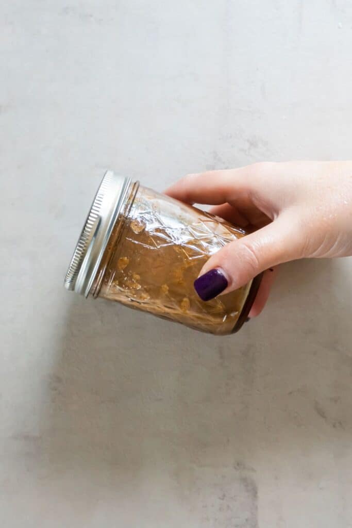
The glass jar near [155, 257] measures 2.5 in across.
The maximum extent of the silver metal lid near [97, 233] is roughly 2.6 in.
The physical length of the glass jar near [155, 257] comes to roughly 4.0 in.
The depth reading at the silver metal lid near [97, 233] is 14.4 in.
